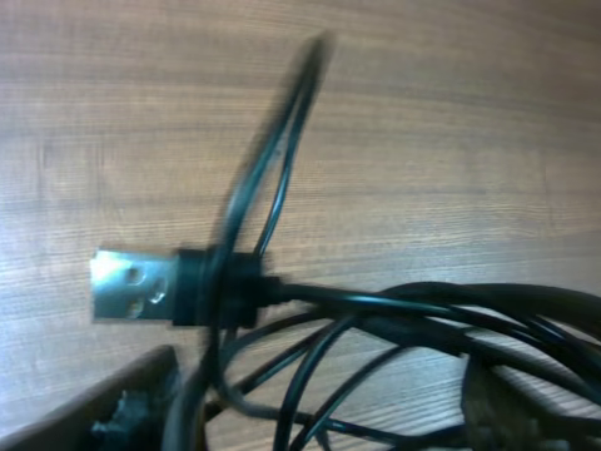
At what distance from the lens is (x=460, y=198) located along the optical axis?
39.7 centimetres

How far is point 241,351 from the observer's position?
30.4 cm

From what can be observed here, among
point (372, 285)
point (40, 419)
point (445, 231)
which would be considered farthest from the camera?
point (445, 231)

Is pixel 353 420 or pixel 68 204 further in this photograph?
pixel 353 420

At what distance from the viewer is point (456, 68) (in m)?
0.434

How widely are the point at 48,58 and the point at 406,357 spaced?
36.4 centimetres

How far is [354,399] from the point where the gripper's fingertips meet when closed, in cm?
25.2

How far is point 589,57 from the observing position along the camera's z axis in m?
0.516

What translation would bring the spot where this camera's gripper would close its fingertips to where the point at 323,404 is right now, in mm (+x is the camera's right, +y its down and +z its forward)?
(13, 105, 219)

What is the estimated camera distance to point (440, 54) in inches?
16.94

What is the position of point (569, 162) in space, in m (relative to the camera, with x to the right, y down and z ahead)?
(0.318, -0.075, 0.459)

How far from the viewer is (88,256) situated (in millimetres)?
287

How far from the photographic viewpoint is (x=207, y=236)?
1.032 feet

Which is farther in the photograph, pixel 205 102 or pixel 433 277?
pixel 433 277

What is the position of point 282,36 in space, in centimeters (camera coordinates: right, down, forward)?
(-1.6, -17.3, 37.3)

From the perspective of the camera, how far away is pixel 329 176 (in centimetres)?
35.7

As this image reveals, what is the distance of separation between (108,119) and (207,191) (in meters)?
0.089

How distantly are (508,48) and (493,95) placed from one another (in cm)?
7.6

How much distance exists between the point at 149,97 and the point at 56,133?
7.0 cm

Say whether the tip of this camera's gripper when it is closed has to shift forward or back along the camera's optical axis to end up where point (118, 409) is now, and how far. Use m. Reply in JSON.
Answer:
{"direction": "back", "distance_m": 0.025}

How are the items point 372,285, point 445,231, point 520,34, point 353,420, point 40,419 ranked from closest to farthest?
point 40,419 < point 353,420 < point 372,285 < point 445,231 < point 520,34

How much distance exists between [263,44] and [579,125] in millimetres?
396

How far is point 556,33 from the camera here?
0.503m

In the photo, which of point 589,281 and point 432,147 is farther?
point 589,281

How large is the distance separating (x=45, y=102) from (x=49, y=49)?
0.042 metres

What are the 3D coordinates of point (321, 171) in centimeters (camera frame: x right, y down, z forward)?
(1.9, -4.8, 35.6)

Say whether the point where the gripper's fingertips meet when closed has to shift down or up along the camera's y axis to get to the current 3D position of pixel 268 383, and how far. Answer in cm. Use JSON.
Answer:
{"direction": "down", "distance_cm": 8.4}
